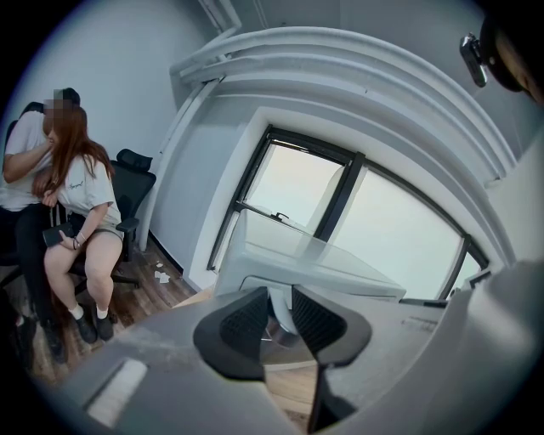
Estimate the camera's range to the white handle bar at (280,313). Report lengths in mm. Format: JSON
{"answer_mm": 98}
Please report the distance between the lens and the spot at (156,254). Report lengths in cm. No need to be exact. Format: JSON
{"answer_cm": 114}
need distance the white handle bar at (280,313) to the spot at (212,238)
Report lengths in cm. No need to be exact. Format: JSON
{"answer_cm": 127}
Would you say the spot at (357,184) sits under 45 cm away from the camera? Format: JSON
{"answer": false}
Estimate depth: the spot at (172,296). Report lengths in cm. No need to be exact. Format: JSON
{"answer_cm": 82}
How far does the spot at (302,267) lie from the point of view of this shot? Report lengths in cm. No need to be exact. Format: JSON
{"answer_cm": 13}
